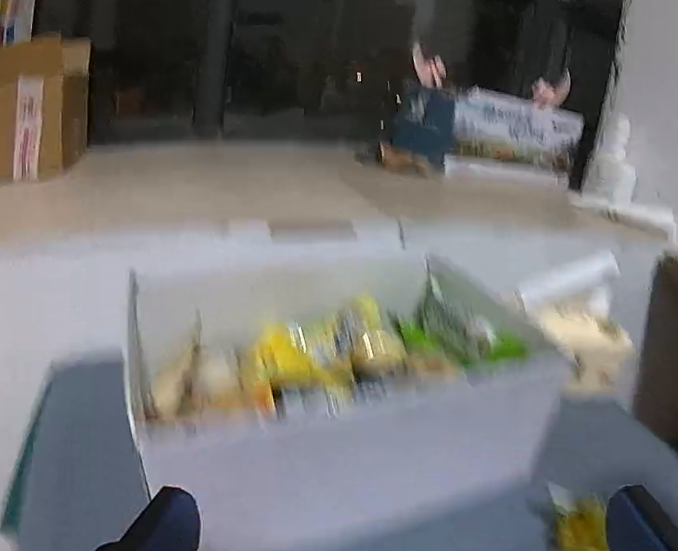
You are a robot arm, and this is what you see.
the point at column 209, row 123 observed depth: 93.8 cm.
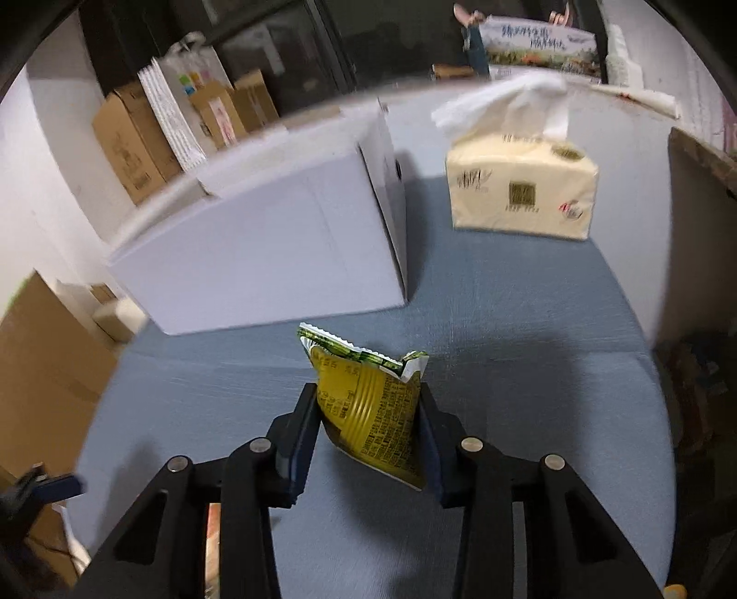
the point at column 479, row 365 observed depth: 16.0 cm.
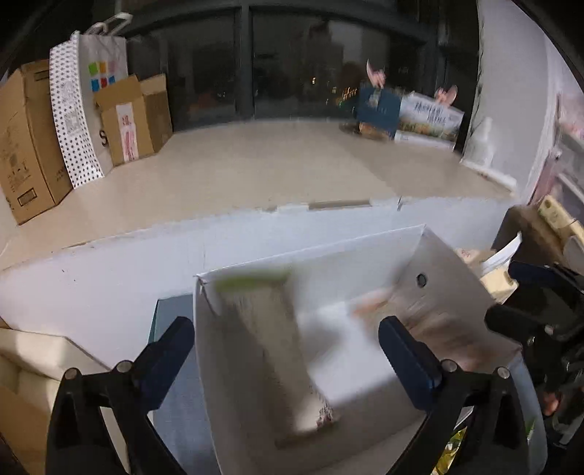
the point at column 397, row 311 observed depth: 28.8 cm.
